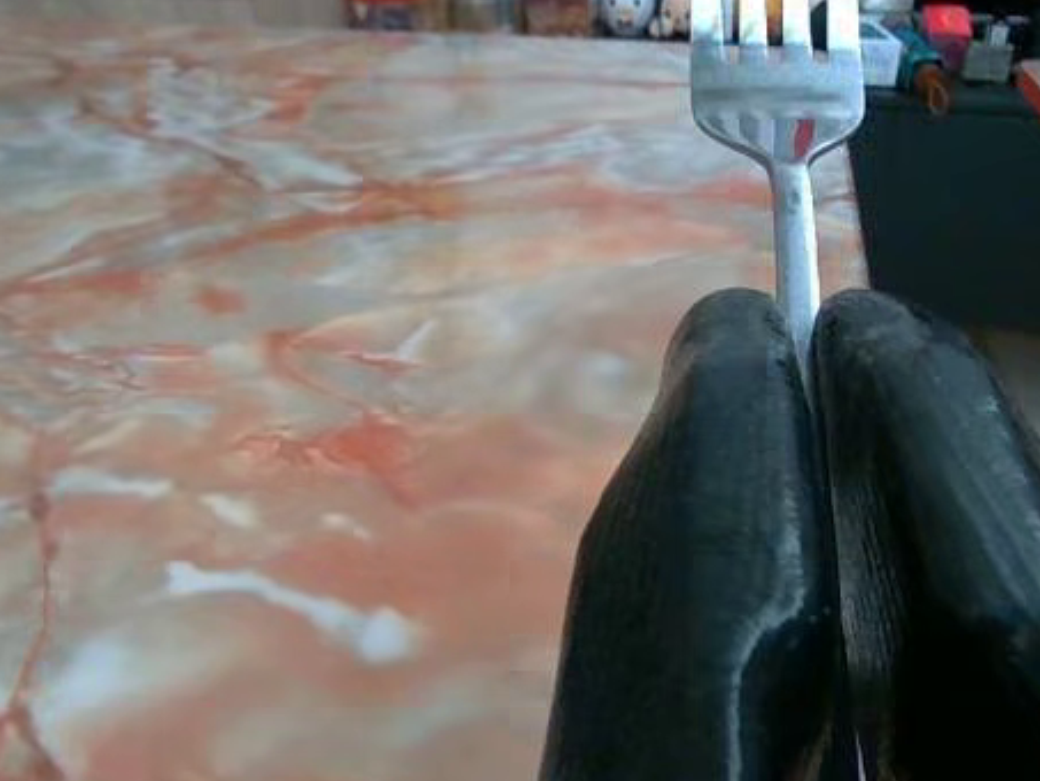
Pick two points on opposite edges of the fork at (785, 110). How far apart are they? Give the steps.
Physical size ≈ 2.5 cm
Edges: (694, 110), (862, 110)
Size in pixels = 862 - 694 = 168 px
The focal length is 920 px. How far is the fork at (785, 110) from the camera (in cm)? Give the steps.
Depth = focal length · physical size / size in pixels = 920 · 2.5 / 168 = 13.7 cm
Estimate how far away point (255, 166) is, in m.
0.48
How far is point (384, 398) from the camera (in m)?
0.29
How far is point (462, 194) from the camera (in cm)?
44.3
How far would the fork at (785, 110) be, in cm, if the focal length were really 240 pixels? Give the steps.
Depth = focal length · physical size / size in pixels = 240 · 2.5 / 168 = 3.6 cm
